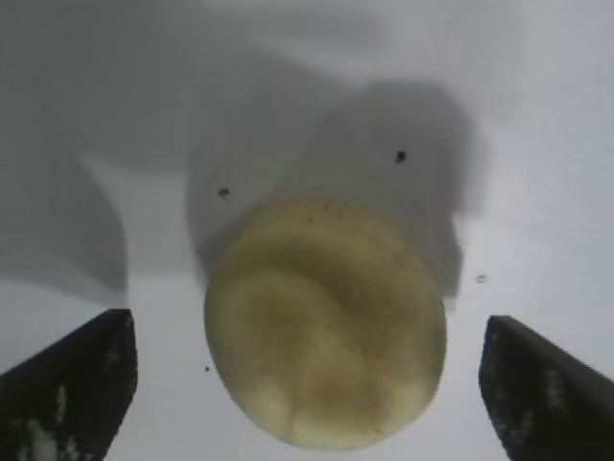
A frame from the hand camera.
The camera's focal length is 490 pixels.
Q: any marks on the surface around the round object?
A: Yes, there are a few small dark specks scattered on it.
Q: In this picture, how far from the camera is the surface at (x=394, y=129), in cm? Answer in a sentence.
A: From where the picture was taken, the surface at (x=394, y=129) is about 11.3 centimeters away.
Q: So how far away from us is the pastry located at (x=326, y=323) in this picture, in cm? Answer in a sentence.
A: The distance between the lens and the pastry located at (x=326, y=323) is 9.6 centimeters.
Q: Verify: the surface at (x=454, y=106) has smaller depth from the camera than the surface at (x=200, y=366).
A: Yes.
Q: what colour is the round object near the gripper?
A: yellowish tan
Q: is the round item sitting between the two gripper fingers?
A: yes, between them
